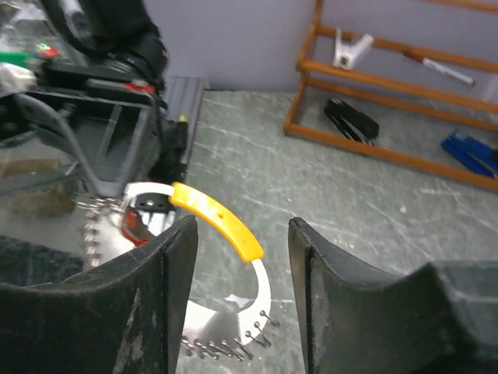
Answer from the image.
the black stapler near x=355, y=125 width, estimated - 5.8 cm
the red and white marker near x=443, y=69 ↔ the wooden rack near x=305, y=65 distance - 26.1 cm
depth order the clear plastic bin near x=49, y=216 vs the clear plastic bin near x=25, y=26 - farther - the clear plastic bin near x=25, y=26
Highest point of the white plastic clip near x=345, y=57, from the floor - 18.8 cm
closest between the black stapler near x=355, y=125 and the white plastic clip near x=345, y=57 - the white plastic clip
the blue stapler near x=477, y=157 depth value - 61.9 cm
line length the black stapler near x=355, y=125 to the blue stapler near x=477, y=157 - 25.3 cm
